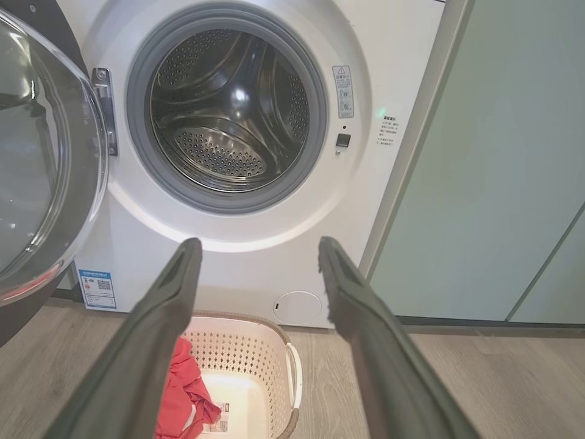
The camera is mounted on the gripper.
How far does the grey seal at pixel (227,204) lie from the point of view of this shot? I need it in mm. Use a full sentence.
The estimated depth of the grey seal at pixel (227,204) from the camera is 579 mm.
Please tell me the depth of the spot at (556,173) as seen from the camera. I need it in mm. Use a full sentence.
The spot at (556,173) sits 604 mm from the camera.
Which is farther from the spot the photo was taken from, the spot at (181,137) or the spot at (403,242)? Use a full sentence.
Checking the spot at (181,137) against the spot at (403,242), the farther from the camera turns out to be the spot at (403,242).
